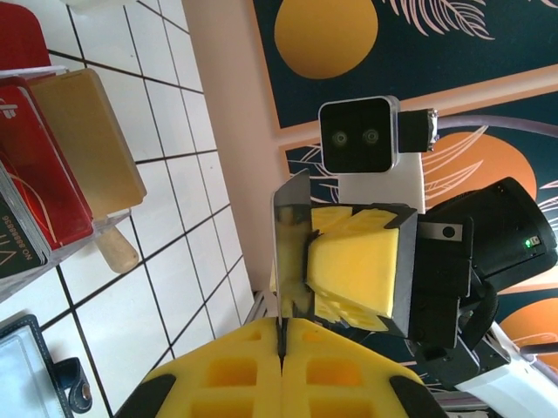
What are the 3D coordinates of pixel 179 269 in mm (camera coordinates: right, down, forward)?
(-120, 71, 421)

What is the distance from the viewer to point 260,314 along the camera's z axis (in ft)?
2.174

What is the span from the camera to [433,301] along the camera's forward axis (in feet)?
0.565

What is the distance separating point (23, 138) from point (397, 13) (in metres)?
0.603

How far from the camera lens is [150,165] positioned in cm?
40.0

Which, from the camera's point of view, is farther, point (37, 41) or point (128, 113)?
point (128, 113)

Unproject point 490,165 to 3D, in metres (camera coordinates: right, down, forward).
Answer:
(0.364, -0.079, 0.584)

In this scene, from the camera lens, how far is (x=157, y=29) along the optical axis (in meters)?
0.473

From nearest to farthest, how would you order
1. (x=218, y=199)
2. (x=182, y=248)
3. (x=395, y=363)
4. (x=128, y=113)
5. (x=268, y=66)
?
(x=395, y=363) → (x=128, y=113) → (x=182, y=248) → (x=218, y=199) → (x=268, y=66)

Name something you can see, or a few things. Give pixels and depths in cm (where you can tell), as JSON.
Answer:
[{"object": "black credit card", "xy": [291, 239], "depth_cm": 10.6}, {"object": "clear slotted rack", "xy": [80, 244]}]

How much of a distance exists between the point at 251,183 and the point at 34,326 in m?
0.482

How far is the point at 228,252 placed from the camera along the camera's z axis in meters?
0.591

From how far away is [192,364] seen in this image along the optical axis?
67mm

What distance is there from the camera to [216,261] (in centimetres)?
53.5

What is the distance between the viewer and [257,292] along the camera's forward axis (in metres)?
0.706

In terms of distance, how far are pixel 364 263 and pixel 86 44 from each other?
0.342 meters

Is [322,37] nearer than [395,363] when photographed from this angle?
No

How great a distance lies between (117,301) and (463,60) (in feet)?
2.055
